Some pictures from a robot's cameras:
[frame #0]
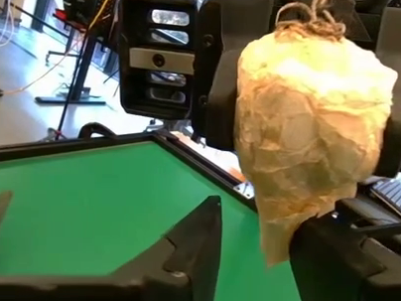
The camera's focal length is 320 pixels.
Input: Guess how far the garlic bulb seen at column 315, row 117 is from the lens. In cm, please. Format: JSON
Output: {"answer_cm": 7.6}
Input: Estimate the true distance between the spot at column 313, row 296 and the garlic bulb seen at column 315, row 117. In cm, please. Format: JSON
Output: {"answer_cm": 4.9}
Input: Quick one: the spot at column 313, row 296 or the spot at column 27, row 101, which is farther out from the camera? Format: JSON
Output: {"answer": "spot at column 27, row 101"}
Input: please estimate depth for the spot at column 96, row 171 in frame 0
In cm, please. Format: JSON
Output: {"answer_cm": 65.9}
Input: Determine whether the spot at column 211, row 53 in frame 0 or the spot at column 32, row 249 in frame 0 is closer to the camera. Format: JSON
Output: {"answer": "spot at column 211, row 53 in frame 0"}
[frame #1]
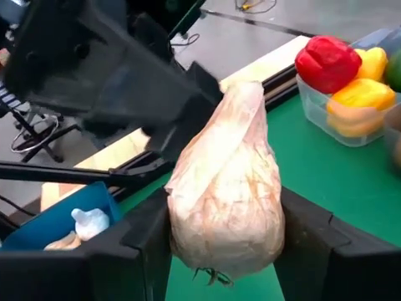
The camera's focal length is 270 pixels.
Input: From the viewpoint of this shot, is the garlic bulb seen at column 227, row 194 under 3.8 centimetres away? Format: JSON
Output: {"answer": false}
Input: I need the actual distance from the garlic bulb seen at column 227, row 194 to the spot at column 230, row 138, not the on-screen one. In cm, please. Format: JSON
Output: {"answer_cm": 2.0}
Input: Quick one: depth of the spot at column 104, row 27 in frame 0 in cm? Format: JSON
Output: {"answer_cm": 241.8}
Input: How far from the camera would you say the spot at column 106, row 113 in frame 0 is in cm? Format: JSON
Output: {"answer_cm": 303.2}
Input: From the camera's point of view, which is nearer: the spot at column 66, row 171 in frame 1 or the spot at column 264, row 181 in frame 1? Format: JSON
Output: {"answer": "spot at column 264, row 181 in frame 1"}
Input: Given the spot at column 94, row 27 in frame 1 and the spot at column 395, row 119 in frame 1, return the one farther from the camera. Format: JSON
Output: {"answer": "spot at column 395, row 119 in frame 1"}
